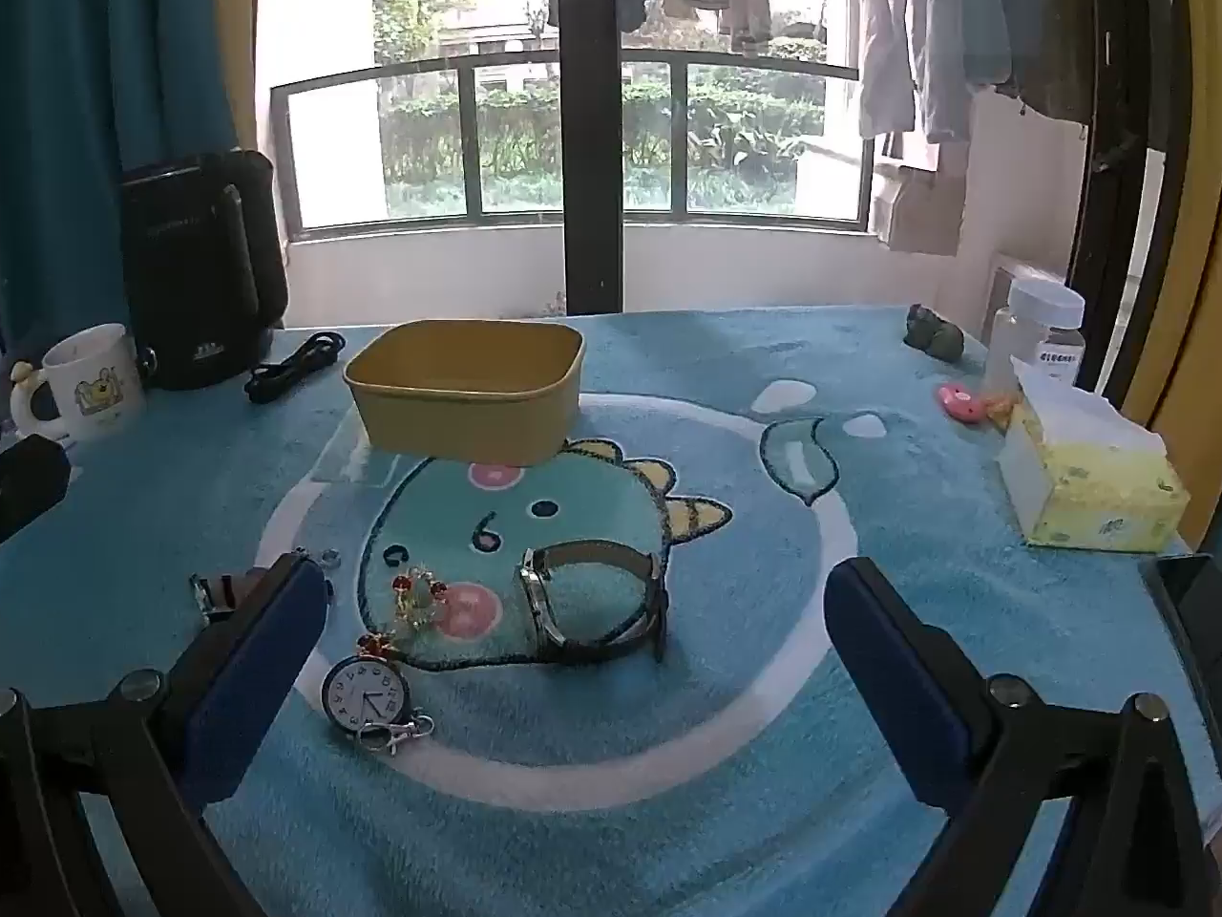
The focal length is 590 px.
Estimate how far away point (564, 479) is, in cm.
36.2
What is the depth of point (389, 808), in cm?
17.5
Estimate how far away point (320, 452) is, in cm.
39.5
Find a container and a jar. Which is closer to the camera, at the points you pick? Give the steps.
Container: pixel (515, 368), depth ≈ 45.5 cm
Jar: pixel (1035, 329), depth ≈ 32.2 cm
Compare the depths: 32.2 < 45.5
Answer: jar
